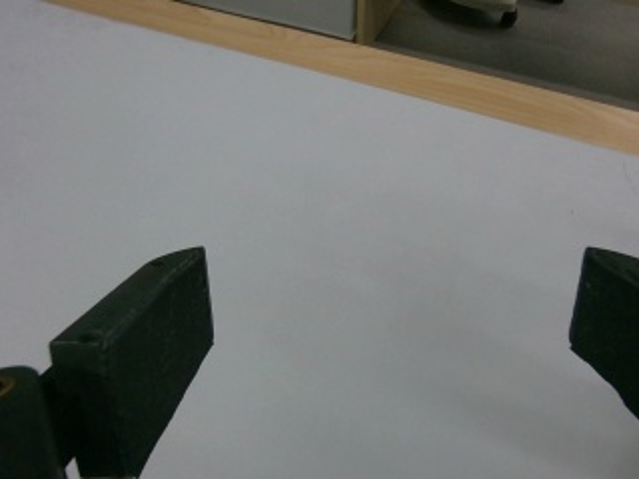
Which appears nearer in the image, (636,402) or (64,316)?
(636,402)

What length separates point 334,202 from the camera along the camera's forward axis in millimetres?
263

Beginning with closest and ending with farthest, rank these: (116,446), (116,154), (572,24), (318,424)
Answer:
(116,446) < (318,424) < (116,154) < (572,24)

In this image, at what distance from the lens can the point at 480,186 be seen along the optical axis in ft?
0.879

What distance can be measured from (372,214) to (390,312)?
6.5cm

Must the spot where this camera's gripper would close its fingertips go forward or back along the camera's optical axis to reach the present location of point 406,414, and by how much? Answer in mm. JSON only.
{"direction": "forward", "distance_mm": 76}

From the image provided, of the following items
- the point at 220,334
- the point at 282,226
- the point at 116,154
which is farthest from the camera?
the point at 116,154

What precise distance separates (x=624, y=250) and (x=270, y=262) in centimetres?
20.1

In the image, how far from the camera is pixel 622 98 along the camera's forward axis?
1.325m

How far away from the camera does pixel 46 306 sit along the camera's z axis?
0.744ft

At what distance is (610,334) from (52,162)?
0.317m

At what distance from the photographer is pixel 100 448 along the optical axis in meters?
0.067

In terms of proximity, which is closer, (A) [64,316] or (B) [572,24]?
(A) [64,316]

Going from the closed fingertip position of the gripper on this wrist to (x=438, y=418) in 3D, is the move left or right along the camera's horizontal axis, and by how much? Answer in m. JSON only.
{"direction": "right", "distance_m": 0.034}

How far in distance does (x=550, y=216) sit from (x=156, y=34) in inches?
13.88

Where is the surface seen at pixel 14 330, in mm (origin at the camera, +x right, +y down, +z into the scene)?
(-145, 44, 219)

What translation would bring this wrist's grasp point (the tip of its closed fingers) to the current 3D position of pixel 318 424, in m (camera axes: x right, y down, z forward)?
(-0.018, 0.073, 0.075)

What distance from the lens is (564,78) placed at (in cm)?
139.3

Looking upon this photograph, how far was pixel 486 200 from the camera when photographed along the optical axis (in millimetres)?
261

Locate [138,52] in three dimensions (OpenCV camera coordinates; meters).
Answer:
(-0.149, -0.155, 0.370)

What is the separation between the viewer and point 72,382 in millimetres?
65

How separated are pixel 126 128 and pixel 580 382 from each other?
0.315 meters

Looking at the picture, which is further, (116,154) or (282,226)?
(116,154)

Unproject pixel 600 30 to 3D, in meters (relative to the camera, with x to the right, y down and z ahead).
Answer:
(1.081, -0.806, 1.577)

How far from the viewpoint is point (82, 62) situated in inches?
14.29

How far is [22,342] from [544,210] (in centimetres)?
28.7

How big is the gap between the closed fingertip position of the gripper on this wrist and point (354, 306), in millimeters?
112
